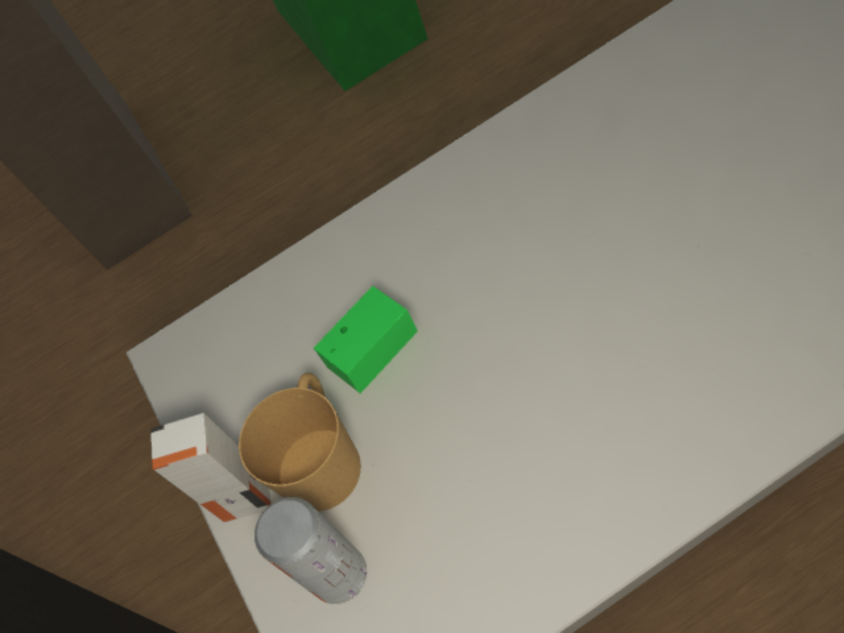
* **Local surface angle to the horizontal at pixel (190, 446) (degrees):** 0
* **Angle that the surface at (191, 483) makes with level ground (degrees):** 90
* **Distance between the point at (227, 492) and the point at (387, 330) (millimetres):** 209
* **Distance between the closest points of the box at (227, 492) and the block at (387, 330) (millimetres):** 115
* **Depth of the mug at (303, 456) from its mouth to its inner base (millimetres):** 79
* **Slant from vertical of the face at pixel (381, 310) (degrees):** 90
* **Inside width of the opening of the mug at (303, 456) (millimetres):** 89
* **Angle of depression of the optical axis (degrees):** 57
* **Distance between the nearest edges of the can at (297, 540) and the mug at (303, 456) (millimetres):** 29
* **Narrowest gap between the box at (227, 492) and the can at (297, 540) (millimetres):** 69
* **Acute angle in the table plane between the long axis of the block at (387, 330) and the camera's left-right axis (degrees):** 47
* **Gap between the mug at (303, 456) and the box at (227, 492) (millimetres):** 7
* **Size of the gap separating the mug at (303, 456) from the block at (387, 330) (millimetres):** 21
